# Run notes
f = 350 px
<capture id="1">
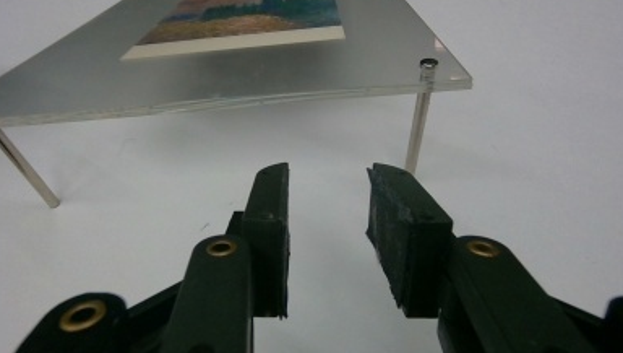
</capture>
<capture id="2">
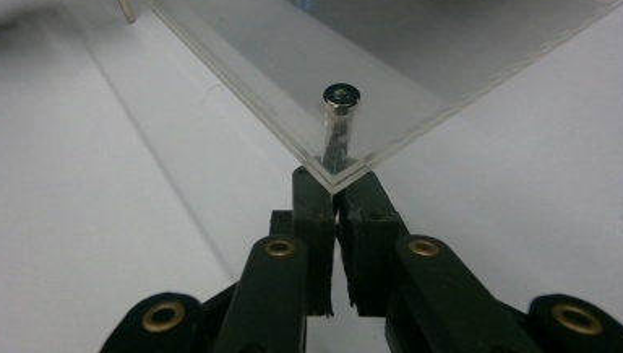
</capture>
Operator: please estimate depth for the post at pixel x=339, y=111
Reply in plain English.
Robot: 9 centimetres.
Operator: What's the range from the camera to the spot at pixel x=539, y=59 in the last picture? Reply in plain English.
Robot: Close to 15 centimetres.
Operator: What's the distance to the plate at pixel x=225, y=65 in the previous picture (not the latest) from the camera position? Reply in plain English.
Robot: Roughly 18 centimetres.
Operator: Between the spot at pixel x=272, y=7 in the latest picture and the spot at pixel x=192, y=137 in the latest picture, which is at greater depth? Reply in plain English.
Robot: The spot at pixel x=272, y=7 in the latest picture is the more distant one.
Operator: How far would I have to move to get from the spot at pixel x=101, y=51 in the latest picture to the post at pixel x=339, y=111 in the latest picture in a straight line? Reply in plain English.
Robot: About 20 centimetres apart.
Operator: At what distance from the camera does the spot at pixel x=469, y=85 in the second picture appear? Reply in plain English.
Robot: Somewhere near 15 centimetres.
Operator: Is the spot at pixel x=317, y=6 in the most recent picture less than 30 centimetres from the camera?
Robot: yes
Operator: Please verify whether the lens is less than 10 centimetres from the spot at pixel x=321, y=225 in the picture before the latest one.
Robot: no
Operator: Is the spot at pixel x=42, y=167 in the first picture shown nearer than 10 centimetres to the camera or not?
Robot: no
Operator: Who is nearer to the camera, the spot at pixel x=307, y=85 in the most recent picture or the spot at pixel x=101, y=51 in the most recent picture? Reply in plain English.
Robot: The spot at pixel x=307, y=85 in the most recent picture is in front.
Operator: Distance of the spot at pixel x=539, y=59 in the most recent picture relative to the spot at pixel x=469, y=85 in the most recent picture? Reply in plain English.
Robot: approx 4 centimetres
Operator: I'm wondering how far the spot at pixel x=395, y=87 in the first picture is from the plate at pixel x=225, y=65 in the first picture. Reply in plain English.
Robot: Roughly 9 centimetres in a straight line.
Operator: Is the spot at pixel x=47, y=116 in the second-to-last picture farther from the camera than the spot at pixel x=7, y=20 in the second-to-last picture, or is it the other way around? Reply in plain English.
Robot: I'd go with the spot at pixel x=7, y=20 in the second-to-last picture.
